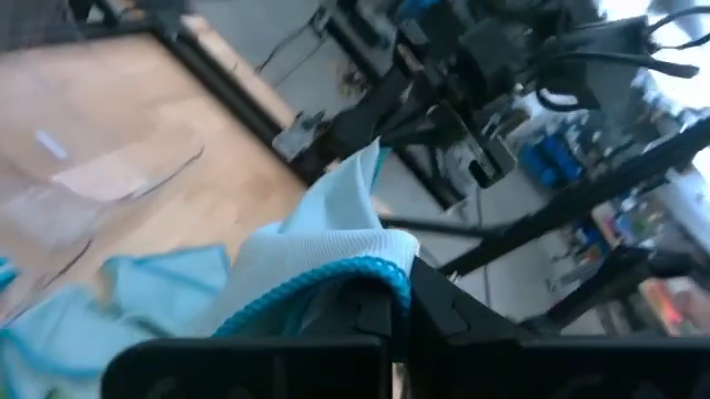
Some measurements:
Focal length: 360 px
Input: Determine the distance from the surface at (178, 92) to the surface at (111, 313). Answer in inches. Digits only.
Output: 15.3
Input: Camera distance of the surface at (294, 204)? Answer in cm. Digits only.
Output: 65.8
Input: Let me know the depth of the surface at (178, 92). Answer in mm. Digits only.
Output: 597
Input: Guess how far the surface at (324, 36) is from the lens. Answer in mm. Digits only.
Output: 1150
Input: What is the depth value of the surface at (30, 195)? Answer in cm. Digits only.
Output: 36.4
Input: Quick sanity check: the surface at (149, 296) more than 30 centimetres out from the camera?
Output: Yes
